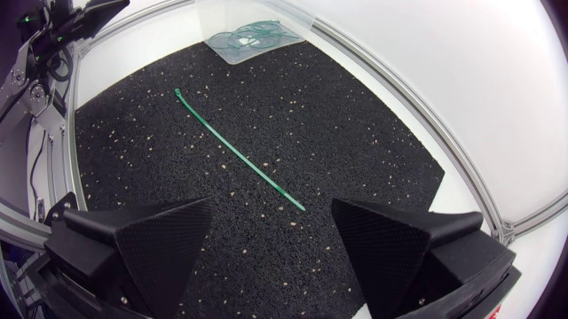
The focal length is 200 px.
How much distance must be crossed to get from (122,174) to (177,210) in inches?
10.38

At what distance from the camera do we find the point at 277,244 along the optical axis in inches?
9.24

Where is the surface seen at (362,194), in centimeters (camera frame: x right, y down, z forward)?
(13.3, 6.9, 28.3)

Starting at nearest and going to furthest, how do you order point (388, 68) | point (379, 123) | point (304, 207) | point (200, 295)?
point (200, 295)
point (304, 207)
point (379, 123)
point (388, 68)

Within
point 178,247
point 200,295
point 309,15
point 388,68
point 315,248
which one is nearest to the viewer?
point 178,247

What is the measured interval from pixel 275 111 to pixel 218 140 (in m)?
0.108

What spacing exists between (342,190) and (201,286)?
23.5cm

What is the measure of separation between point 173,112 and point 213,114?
0.073 metres

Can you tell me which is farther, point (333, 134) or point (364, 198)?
point (333, 134)

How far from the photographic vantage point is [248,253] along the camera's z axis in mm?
224

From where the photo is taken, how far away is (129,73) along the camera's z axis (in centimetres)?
34.9

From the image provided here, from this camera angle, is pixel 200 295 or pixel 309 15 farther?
pixel 309 15

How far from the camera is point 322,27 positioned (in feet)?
1.645

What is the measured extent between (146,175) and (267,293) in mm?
230

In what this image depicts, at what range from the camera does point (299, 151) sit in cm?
30.5

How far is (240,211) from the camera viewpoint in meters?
0.249

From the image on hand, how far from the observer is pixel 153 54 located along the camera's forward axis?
39.0cm

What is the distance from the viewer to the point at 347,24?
1.548ft

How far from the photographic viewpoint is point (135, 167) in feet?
0.824

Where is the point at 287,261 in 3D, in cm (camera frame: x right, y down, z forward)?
(1.5, 14.1, 22.5)

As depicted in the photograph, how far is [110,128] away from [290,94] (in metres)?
0.344

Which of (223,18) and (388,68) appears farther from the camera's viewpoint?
(388,68)

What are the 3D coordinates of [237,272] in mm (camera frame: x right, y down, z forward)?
(-47, 150, 210)
